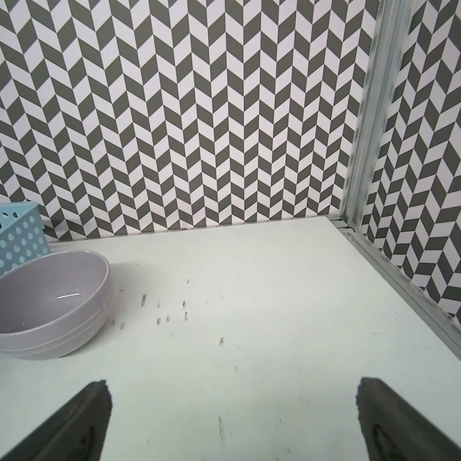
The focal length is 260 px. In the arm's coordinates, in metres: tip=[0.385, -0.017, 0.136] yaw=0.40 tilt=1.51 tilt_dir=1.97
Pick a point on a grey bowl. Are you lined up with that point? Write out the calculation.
Grey bowl: pixel (45, 307)
Where the gripper would land if lowered vertically: below the picture
Offset right in the picture ≈ -0.200 m
Offset up in the picture ≈ 0.166 m
Picture right, in the arm's axes = (cos(yaw), sin(yaw)) = (cos(0.40), sin(0.40)) = (0.921, 0.389)
Picture up, in the arm's axes = (-sin(yaw), cos(yaw)) = (-0.389, 0.921)
Move = offset right * picture right + offset up * picture up = -0.200 * (0.921, 0.389) + 0.166 * (-0.389, 0.921) = (-0.249, 0.075) m
Target = tip + move = (0.385, -0.017) + (-0.249, 0.075) = (0.136, 0.058) m
Distance to move = sqrt((-0.249)^2 + 0.075^2) = 0.260 m
Lined up (within 0.02 m)? 0.260 >= 0.02, so no
